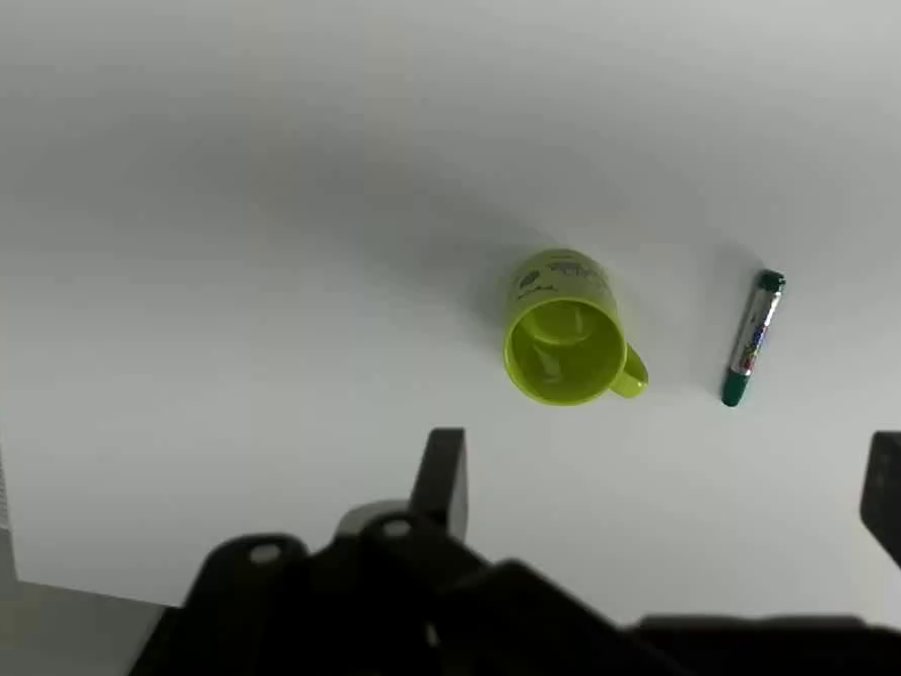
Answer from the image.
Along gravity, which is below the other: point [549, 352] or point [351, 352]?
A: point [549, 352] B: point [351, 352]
B
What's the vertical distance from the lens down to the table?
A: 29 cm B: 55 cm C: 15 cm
B
